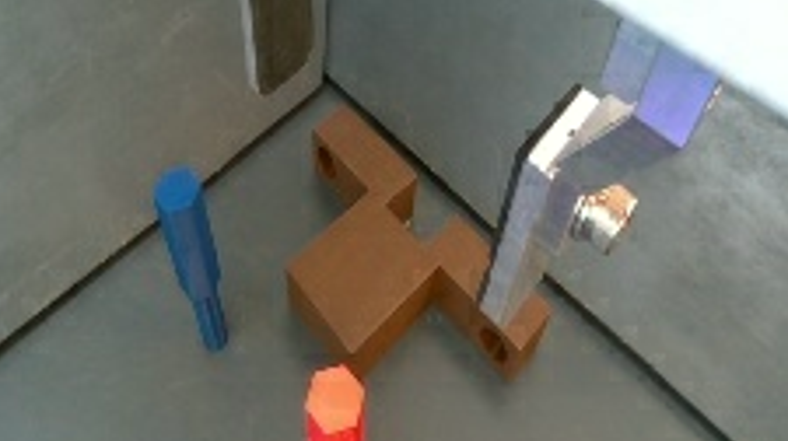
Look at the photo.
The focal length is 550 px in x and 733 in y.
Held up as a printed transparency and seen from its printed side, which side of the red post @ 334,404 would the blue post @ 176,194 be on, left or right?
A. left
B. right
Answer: A. left
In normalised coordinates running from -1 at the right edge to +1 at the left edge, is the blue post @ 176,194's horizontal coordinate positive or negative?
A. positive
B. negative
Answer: A. positive
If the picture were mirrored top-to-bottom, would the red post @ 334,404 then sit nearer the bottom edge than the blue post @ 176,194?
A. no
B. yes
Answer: A. no
